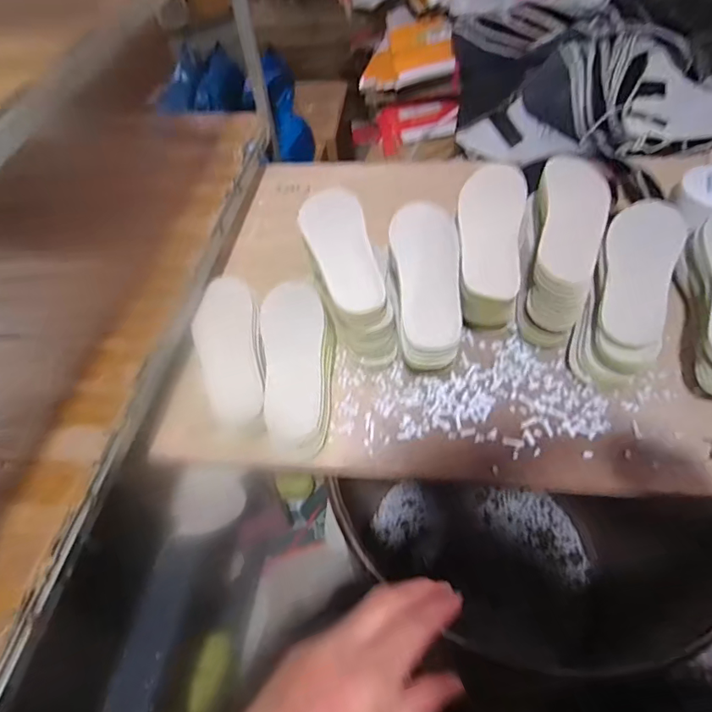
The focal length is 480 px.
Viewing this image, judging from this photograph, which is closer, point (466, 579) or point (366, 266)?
point (366, 266)

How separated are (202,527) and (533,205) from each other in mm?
697

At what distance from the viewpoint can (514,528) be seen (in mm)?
1085

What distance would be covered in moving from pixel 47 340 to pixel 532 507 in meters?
1.031

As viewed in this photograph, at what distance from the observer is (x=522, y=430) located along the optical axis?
565 mm

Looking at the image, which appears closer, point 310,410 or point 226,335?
point 310,410

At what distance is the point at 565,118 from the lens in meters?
0.865

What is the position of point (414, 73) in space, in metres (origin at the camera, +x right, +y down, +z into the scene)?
(0.128, -0.618, 1.090)

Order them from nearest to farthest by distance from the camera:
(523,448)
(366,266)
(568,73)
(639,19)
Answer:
(523,448)
(366,266)
(568,73)
(639,19)

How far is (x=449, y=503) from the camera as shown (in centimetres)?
111.1

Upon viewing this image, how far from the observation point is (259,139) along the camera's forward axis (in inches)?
34.85

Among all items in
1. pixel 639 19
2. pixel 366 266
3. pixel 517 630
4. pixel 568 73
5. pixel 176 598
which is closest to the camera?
pixel 366 266

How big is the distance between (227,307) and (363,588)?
28.53 inches

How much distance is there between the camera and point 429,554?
3.557 ft

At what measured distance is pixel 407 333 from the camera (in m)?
0.557

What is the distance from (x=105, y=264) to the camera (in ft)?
2.587

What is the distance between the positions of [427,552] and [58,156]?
102.5 centimetres

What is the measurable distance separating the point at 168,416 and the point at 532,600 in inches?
33.56

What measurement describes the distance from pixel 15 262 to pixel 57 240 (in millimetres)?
67

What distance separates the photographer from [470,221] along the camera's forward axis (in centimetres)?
61.9

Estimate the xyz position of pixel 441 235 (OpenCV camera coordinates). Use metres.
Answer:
(0.108, -0.150, 0.617)

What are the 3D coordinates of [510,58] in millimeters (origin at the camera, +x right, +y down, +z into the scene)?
(280, -535, 898)

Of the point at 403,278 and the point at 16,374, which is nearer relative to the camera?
the point at 403,278
